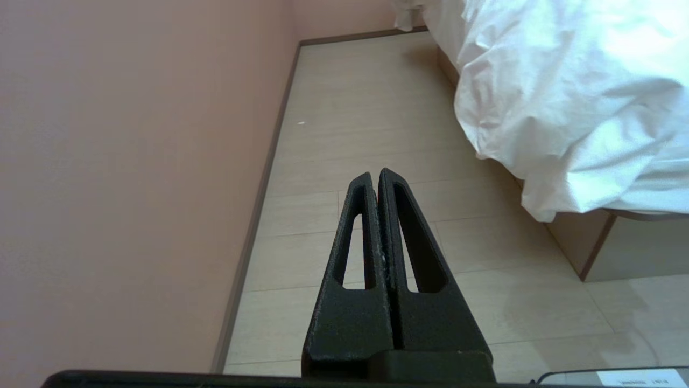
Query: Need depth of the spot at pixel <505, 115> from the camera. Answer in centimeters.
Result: About 54.6 centimeters.
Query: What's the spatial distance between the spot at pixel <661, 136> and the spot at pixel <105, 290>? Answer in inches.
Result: About 30.8 inches.
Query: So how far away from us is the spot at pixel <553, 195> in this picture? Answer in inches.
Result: About 20.7 inches.
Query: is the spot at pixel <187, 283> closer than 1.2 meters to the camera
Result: Yes.
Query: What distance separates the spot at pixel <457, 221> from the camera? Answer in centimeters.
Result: About 105.8 centimeters.
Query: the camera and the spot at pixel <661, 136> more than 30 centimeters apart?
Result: Yes.
